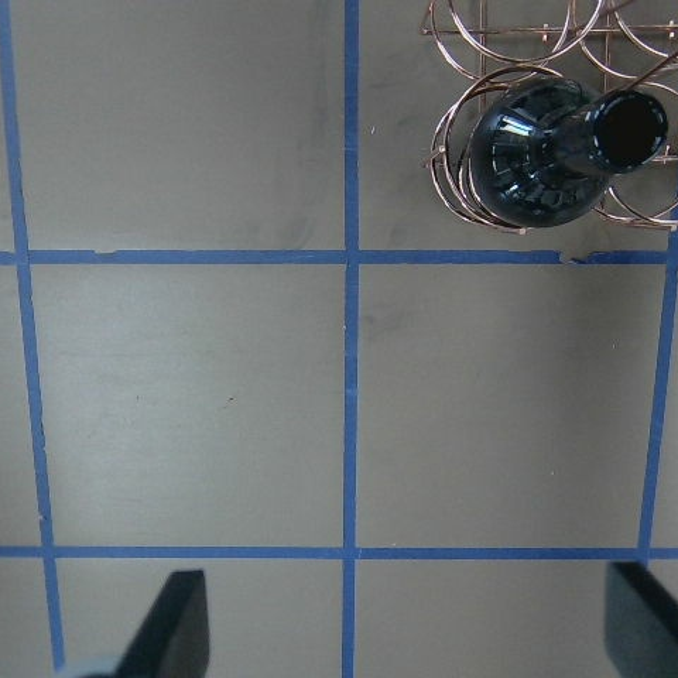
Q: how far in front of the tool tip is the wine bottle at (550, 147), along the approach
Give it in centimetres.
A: I'd say 12.5 centimetres.
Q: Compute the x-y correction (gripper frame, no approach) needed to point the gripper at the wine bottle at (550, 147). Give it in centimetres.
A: To center the wine bottle at (550, 147) on the tool axis, the gripper moves 7.0 centimetres right and 12.8 centimetres up.
